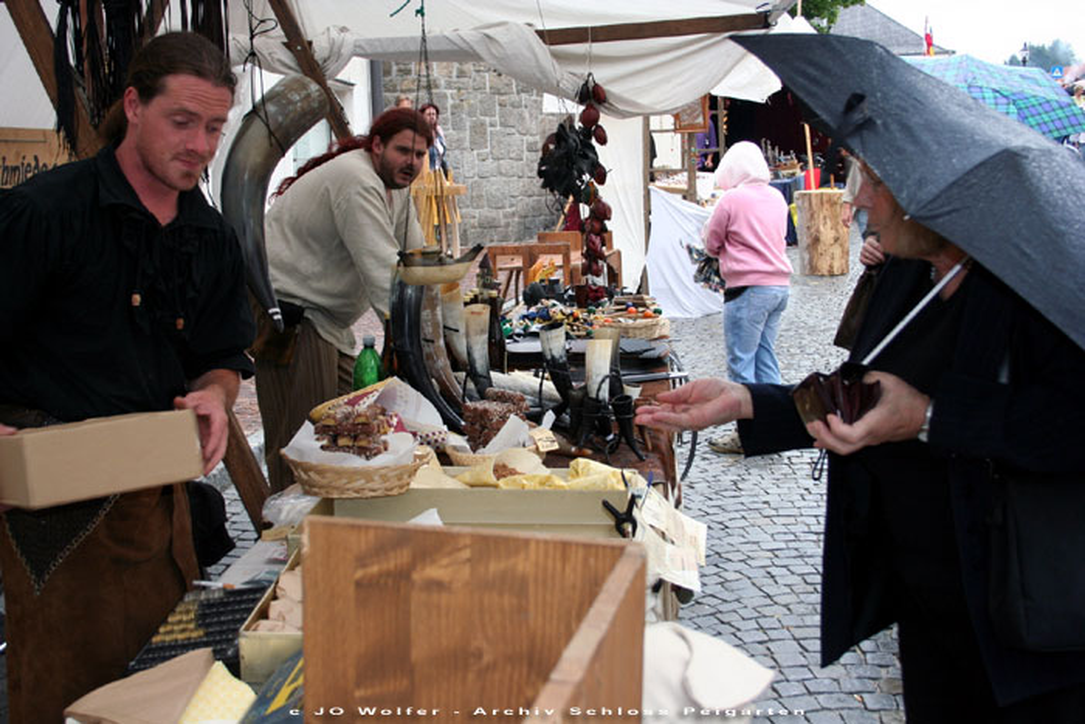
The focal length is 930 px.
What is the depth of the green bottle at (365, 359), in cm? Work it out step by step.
Edge pixels: (367, 336), (365, 388)
Real size ≈ 16.1 cm
Size in the image = √((367 − 365)² + (388 − 336)²) = 52 px
Depth = focal length × real size ÷ size in the image = 930 × 16.1 ÷ 52 = 287.9 cm
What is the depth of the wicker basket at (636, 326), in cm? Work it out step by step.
Edge pixels: (593, 329), (669, 328)
Real size ≈ 37.8 cm
Size in the image = √((669 − 593)² + (329 − 328)²) = 76 px
Depth = focal length × real size ÷ size in the image = 930 × 37.8 ÷ 76 = 462.6 cm
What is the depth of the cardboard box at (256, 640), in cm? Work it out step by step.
Edge pixels: (297, 553), (256, 688)
Real size ≈ 23.2 cm
Size in the image = √((297 − 256)² + (688 − 553)²) = 141 px
Depth = focal length × real size ÷ size in the image = 930 × 23.2 ÷ 141 = 153.0 cm
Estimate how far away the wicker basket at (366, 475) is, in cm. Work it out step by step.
Edge pixels: (285, 461), (432, 454)
Real size ≈ 31.2 cm
Size in the image = √((432 − 285)² + (461 − 454)²) = 147 px
Depth = focal length × real size ÷ size in the image = 930 × 31.2 ÷ 147 = 197.4 cm
